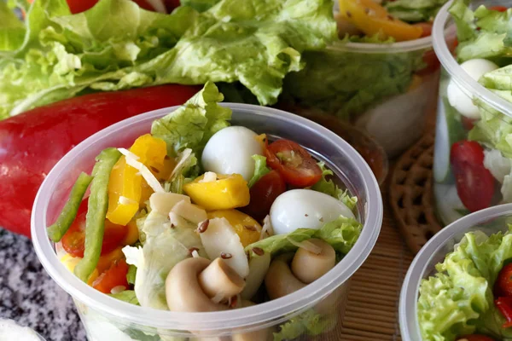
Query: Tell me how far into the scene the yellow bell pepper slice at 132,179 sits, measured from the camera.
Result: 330 millimeters
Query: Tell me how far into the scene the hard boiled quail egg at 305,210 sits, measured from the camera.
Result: 322 millimeters
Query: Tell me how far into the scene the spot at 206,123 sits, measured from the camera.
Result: 363 millimeters
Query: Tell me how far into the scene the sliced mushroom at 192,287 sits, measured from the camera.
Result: 293 millimeters
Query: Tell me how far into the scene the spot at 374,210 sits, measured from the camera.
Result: 325 millimeters
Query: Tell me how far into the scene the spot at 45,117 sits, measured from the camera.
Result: 402 millimeters
